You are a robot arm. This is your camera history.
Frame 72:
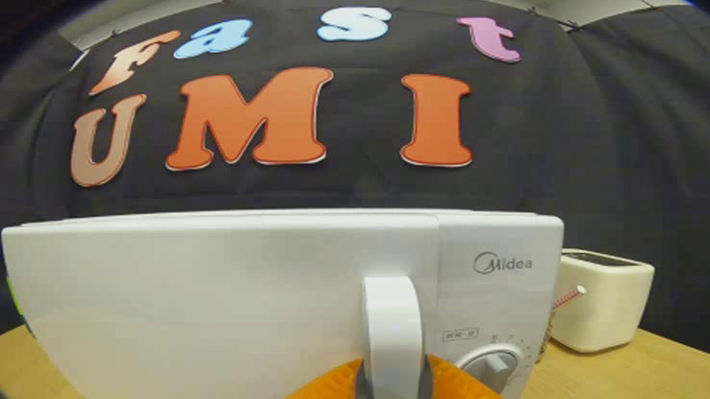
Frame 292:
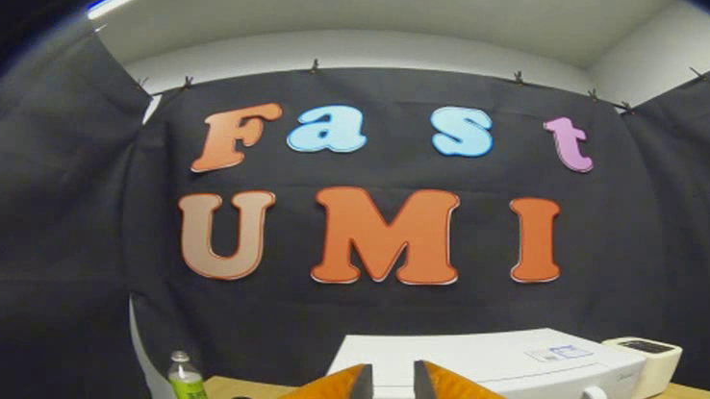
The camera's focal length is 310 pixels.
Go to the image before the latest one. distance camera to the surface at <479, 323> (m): 0.14
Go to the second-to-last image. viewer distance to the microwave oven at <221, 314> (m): 0.13
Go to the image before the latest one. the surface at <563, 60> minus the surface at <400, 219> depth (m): 0.42
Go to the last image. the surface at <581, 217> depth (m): 0.68
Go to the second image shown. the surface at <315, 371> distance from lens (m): 0.66
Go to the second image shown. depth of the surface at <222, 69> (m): 1.20
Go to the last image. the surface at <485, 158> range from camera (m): 0.75
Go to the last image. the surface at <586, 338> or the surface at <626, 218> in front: surface at <586, 338>
